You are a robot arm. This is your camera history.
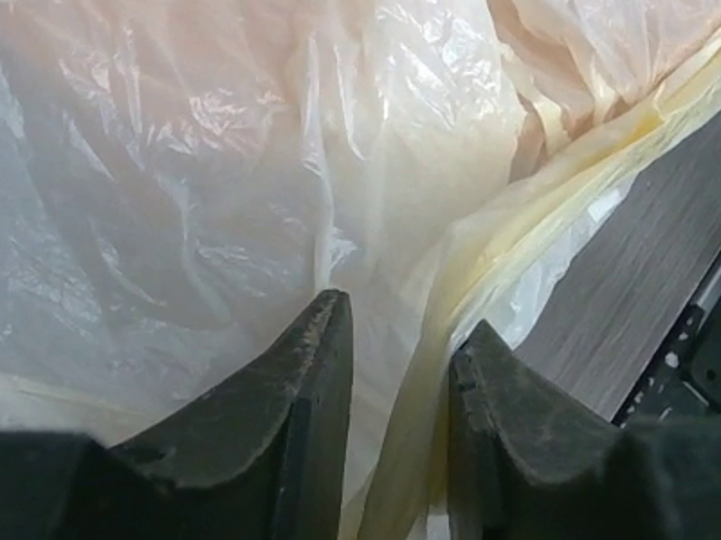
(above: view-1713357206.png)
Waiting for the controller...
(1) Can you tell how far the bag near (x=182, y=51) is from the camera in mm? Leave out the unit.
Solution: 189
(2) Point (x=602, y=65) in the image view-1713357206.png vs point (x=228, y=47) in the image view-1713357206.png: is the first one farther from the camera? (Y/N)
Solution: N
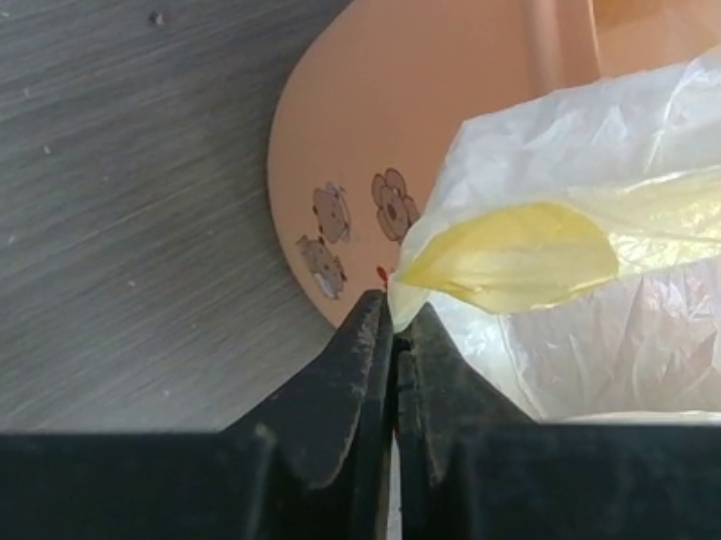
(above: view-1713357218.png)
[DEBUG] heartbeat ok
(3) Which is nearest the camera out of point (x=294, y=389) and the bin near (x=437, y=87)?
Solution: point (x=294, y=389)
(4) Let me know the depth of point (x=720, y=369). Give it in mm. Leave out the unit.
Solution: 220
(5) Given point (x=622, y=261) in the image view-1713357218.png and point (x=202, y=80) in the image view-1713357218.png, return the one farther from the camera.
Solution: point (x=202, y=80) in the image view-1713357218.png
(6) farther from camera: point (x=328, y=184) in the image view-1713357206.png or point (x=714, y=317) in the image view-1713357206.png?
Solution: point (x=714, y=317) in the image view-1713357206.png
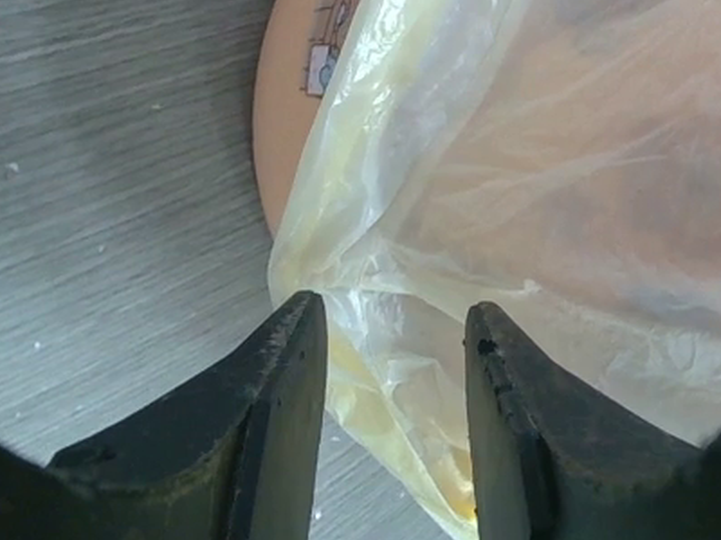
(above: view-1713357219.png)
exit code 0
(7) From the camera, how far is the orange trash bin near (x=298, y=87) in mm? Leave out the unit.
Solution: 220
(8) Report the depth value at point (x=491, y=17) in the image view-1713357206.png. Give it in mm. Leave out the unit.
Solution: 163
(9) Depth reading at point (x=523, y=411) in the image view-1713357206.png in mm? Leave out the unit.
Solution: 88
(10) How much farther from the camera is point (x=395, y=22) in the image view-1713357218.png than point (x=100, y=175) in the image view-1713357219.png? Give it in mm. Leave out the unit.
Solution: 38
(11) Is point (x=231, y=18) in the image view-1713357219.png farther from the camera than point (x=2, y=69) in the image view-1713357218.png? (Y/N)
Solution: N
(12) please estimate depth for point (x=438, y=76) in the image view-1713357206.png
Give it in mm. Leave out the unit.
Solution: 152
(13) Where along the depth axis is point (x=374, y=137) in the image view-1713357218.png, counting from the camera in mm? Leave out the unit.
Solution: 281
